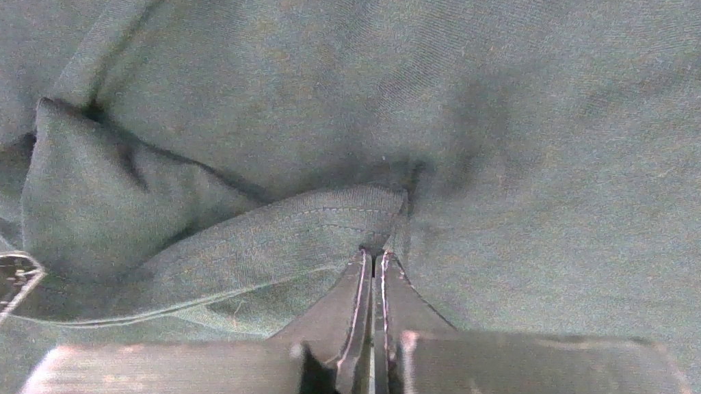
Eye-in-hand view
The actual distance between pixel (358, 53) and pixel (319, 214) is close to 69 mm.
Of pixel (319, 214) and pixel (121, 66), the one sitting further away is pixel (121, 66).
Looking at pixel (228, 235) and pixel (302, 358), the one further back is pixel (228, 235).
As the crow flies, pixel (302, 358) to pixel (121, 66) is 212 mm.
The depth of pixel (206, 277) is 179 mm.
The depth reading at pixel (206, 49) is 195 mm.
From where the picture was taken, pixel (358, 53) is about 177 mm away.
